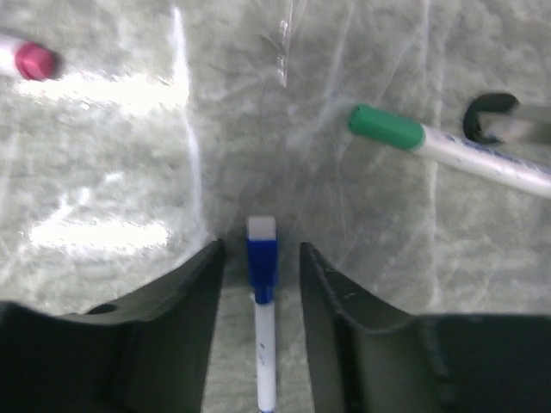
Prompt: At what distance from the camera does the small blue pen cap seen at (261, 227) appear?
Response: Around 145 mm.

